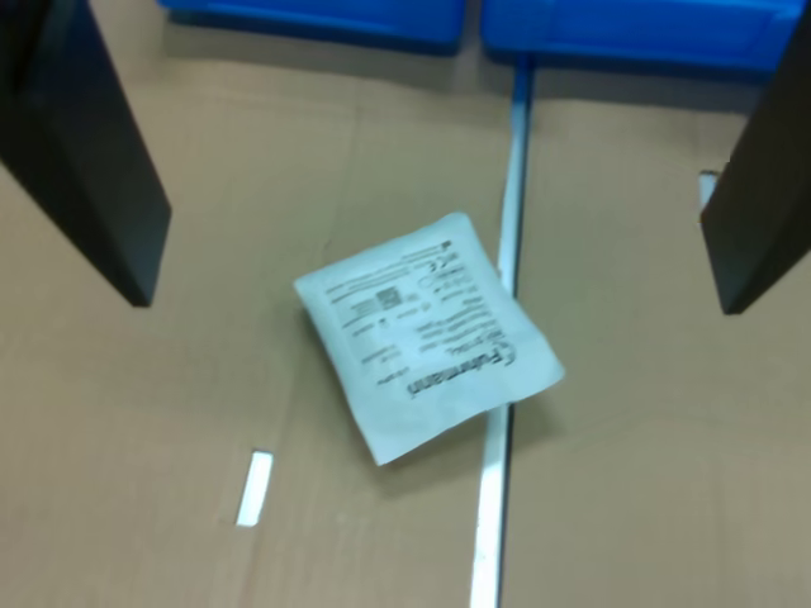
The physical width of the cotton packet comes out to 7.0 cm.
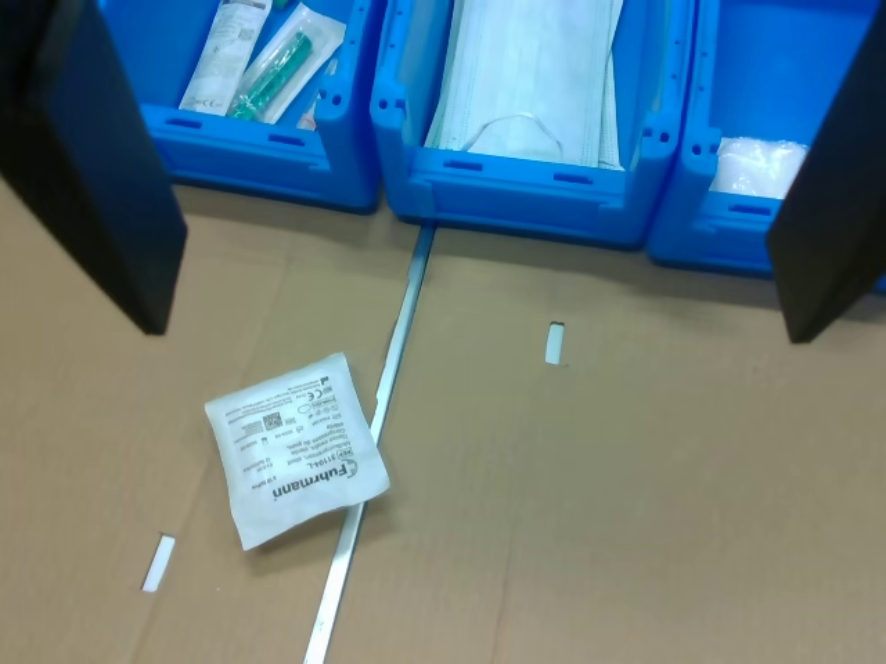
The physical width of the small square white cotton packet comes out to 7.1 cm.
